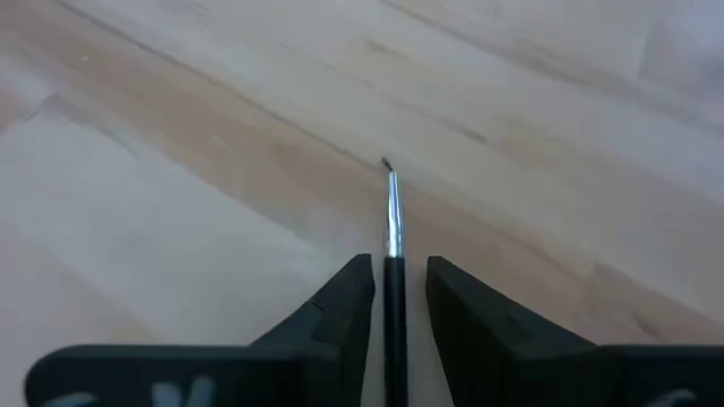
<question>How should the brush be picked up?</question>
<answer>Grip the handle gently, avoiding the bristles</answer>
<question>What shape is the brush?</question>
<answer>It is long, straight and slender, tapering to a fine point.</answer>
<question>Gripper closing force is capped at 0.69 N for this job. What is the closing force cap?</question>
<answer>0.69 N</answer>
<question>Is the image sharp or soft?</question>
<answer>Slightly soft and blurry</answer>
<question>Please tell me the depth of the thin brush at (391, 226) as seen from the camera. [cm]</question>
<answer>10.6</answer>
<question>Give the up/down error between the gripper's forward axis and the thin brush at (391, 226), measured in the wrist camera view. [cm] Positive means down.</question>
<answer>-1.3</answer>
